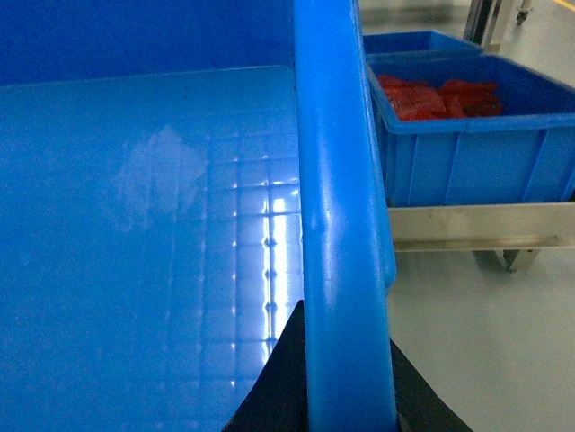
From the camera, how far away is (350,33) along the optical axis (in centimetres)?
9.1

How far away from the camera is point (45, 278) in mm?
242

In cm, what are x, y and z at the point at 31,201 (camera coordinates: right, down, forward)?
(-19.3, -1.7, 26.4)

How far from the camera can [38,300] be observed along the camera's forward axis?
0.779ft

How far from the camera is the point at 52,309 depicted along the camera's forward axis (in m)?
0.23

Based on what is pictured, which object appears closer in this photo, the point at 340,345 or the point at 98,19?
the point at 340,345

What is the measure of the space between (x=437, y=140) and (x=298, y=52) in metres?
0.53

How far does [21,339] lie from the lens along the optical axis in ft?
0.76

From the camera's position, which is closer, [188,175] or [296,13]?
[296,13]

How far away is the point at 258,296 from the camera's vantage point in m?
0.23

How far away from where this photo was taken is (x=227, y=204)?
0.25m

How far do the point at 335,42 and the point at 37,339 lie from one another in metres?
0.25

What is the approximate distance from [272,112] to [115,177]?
0.13 m

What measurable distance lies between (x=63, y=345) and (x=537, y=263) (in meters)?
0.93

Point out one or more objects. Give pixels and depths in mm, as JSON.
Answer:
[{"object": "metal rack", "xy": [476, 226], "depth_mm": 739}]

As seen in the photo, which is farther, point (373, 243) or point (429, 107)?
point (429, 107)

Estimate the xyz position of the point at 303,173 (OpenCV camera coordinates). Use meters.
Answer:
(0.002, -0.011, 0.080)

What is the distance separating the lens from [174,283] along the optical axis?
234 millimetres
